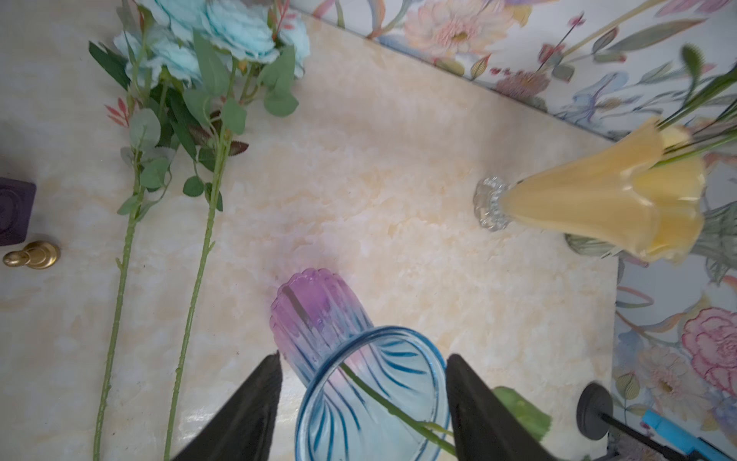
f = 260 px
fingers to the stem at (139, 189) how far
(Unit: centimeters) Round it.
Roughly 28 cm.
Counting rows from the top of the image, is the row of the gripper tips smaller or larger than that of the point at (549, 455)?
The row number is smaller for the gripper tips.
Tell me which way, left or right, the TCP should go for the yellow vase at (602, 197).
Going by the photo, right.
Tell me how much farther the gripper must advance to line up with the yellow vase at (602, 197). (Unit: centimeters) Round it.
I'd say 19 cm.
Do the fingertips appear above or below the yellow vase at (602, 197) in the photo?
In the photo, the fingertips are below the yellow vase at (602, 197).
